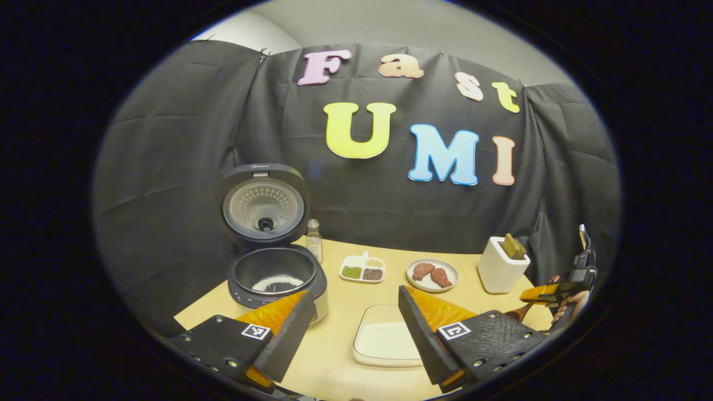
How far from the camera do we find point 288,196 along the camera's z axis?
0.42 m

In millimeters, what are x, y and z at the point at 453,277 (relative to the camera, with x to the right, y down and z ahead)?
(373, 317, 560)

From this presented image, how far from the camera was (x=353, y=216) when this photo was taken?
2.890ft

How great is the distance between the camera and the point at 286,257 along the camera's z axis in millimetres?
473

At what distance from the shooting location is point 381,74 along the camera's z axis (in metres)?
0.69

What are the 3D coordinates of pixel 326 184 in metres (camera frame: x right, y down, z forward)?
(-0.149, -0.116, 0.859)

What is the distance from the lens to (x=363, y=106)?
0.76m

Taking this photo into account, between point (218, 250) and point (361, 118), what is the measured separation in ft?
3.66

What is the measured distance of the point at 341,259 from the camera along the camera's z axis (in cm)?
72.8

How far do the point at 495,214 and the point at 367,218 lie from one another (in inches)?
28.67

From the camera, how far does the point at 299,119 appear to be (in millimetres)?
800

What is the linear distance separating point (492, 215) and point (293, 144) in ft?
3.81

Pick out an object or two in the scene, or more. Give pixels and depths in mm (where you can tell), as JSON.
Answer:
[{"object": "small glass bottle", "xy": [314, 239]}, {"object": "rice cooker", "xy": [275, 275], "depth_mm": 463}, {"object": "white chopstick holder", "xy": [501, 265], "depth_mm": 413}, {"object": "wooden table", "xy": [345, 345]}]

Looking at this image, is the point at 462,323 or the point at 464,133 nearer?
the point at 462,323

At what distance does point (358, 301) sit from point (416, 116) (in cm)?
91.5

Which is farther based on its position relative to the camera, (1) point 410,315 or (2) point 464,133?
(2) point 464,133

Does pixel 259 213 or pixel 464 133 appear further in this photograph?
pixel 464 133

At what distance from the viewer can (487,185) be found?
2.461 ft
